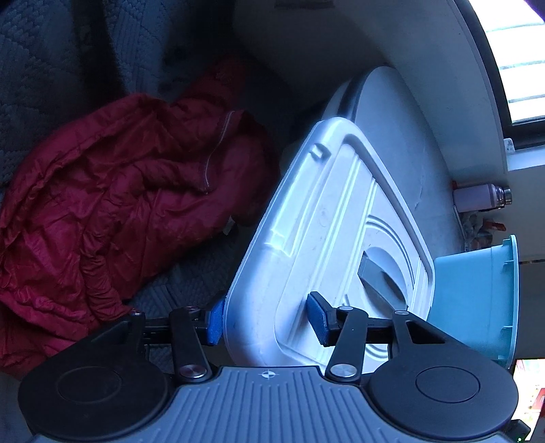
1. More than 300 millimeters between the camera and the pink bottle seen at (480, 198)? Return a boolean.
True
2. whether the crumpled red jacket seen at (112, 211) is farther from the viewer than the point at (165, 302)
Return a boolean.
False
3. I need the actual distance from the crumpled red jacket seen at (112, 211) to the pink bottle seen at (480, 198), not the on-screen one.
Approx. 945 millimeters
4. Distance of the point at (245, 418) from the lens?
Approx. 45 millimeters
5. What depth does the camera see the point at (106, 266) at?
Approx. 287 millimeters
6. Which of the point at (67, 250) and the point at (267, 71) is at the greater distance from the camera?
The point at (267, 71)
